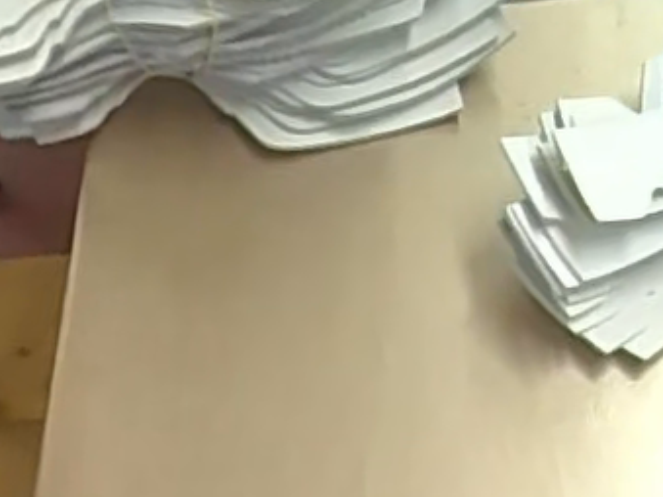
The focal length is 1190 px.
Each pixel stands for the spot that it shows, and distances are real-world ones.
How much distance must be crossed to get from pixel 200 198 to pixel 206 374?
69 mm

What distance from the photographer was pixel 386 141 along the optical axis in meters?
0.449

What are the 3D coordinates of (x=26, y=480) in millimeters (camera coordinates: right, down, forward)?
(-287, 219, 1180)

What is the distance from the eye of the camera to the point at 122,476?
408 millimetres

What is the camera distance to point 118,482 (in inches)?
16.04

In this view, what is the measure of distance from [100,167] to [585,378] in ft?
0.644

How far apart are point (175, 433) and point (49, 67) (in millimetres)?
142

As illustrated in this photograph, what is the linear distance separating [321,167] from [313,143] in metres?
0.011

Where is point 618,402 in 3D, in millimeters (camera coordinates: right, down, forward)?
(94, 50, 382)

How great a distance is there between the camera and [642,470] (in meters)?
0.367

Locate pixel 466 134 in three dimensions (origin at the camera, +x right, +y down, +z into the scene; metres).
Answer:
(0.051, -0.043, 0.446)

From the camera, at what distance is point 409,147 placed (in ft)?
1.469

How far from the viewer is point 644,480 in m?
0.365

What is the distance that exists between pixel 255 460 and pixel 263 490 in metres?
0.010

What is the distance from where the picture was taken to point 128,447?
41.1 centimetres

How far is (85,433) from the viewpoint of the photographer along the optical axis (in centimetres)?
41.5

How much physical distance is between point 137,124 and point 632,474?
0.229 m

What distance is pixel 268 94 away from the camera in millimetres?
454
